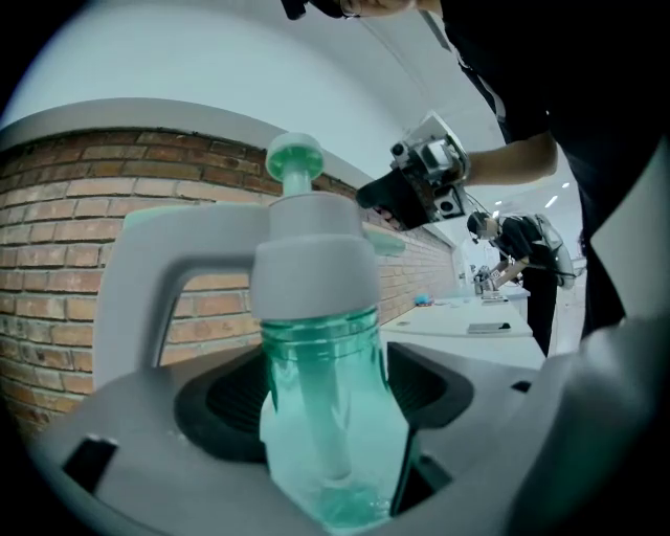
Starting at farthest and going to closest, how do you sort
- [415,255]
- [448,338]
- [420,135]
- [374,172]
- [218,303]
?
[415,255]
[374,172]
[448,338]
[218,303]
[420,135]

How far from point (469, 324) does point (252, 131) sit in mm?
1017

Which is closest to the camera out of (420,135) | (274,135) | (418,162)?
(418,162)

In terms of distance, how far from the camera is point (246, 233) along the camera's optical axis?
0.220ft

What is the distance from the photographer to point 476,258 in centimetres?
235.2

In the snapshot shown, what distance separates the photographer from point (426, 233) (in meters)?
1.51

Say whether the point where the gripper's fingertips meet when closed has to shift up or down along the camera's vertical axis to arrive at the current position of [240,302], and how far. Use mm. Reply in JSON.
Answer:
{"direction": "down", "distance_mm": 33}

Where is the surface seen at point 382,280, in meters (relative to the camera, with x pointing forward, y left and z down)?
(0.793, -0.257, 0.064)

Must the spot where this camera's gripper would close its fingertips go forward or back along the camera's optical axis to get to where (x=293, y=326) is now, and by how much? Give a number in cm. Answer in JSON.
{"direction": "back", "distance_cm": 5.0}

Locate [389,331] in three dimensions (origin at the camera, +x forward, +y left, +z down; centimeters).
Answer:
(63.8, -24.9, 27.7)

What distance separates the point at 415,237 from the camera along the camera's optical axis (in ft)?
4.10

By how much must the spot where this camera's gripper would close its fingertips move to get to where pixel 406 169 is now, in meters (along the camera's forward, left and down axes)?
(0.074, -0.093, -0.188)

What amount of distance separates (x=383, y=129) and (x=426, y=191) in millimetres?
1269

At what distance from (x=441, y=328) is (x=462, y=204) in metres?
0.57

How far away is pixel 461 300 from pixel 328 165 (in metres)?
1.23

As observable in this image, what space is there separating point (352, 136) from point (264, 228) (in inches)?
31.39

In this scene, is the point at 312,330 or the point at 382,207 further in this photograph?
the point at 382,207

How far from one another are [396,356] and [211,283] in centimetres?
40.4

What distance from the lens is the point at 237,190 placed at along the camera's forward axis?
15.38 inches

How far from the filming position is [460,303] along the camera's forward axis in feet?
2.98

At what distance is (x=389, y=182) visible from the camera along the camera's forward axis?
0.20m

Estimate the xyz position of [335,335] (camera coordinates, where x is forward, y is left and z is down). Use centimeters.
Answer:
(6.0, -0.1, 2.7)

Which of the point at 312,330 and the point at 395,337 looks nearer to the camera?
the point at 312,330

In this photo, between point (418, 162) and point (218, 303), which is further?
point (218, 303)

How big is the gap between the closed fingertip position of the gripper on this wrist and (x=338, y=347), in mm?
55

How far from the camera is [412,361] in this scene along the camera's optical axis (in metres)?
0.06

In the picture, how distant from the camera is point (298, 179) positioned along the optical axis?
7.5 centimetres
